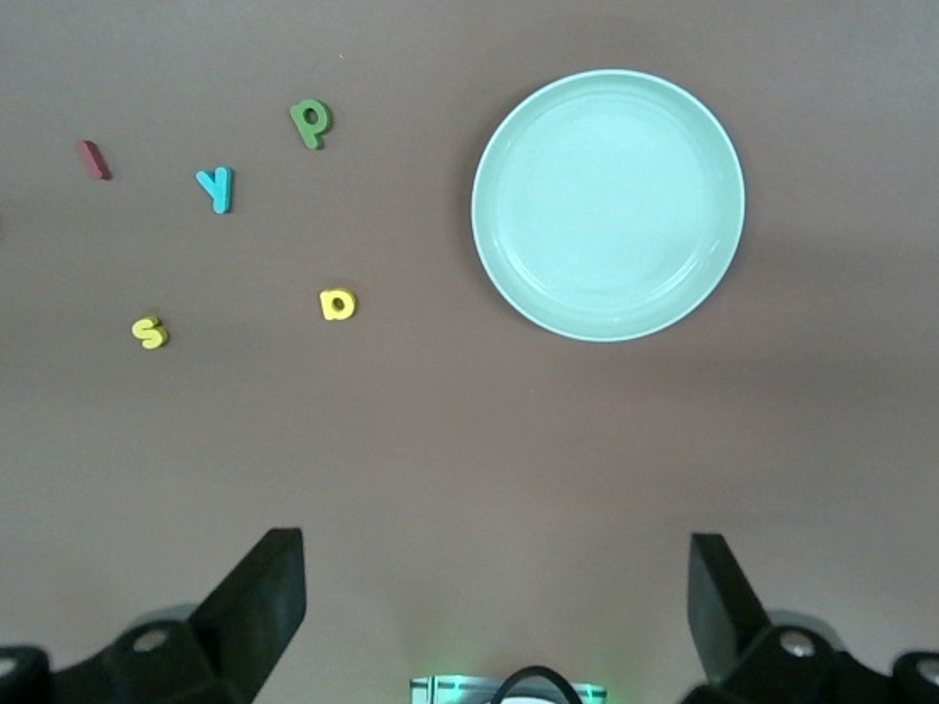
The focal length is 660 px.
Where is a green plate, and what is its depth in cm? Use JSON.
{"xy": [606, 205], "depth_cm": 49.3}
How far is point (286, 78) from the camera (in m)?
0.467
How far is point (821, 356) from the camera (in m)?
0.539
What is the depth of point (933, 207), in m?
0.500
